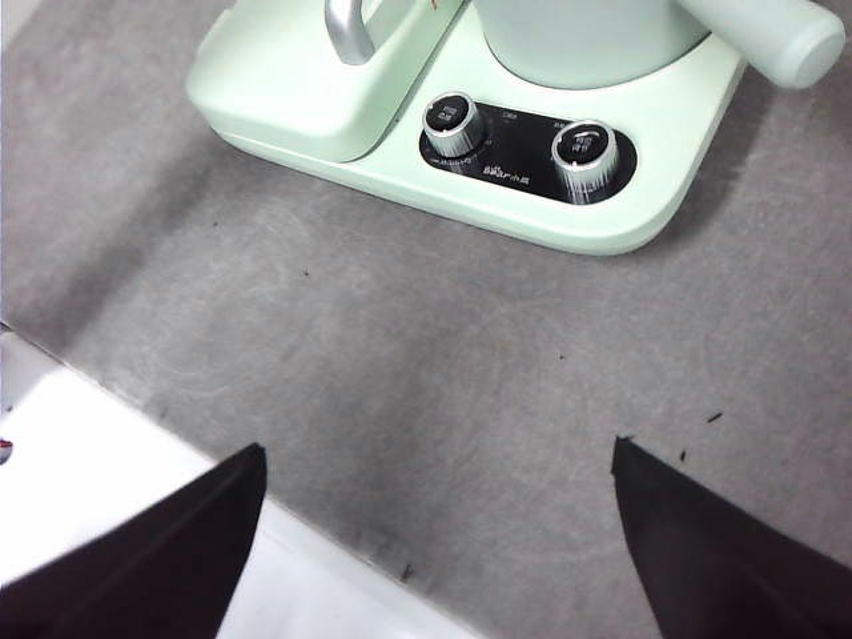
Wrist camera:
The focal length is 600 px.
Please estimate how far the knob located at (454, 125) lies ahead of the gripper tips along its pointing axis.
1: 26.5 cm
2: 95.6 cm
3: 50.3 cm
1: 26.5 cm
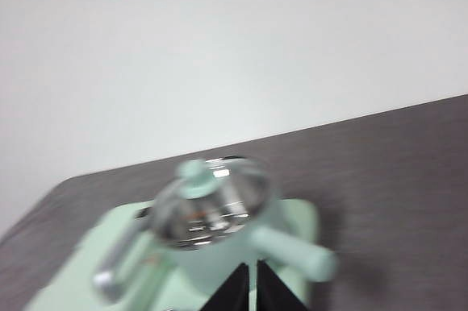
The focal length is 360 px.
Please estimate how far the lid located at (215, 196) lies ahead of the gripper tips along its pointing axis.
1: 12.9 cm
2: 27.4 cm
2: 27.4 cm
